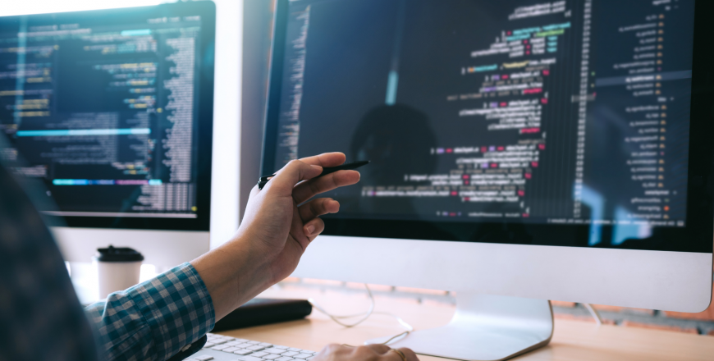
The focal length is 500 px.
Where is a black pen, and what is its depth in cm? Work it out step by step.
Pixel: (323, 173)
Opposite edges: (258, 182), (368, 162)
Apparent size = √((368 - 258)² + (182 - 162)²) = 112 px
Physical size ≈ 13.6 cm
Distance from the camera = focal length · physical size / apparent size = 500 · 13.6 / 112 = 60.7 cm
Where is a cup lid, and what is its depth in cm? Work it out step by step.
Pixel: (118, 254)
Opposite edges: (95, 255), (143, 256)
Apparent size = √((143 - 95)² + (256 - 255)²) = 48 px
Physical size ≈ 7.8 cm
Distance from the camera = focal length · physical size / apparent size = 500 · 7.8 / 48 = 81.2 cm
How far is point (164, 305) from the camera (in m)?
0.54
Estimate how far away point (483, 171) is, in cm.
64.5
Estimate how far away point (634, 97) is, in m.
0.58
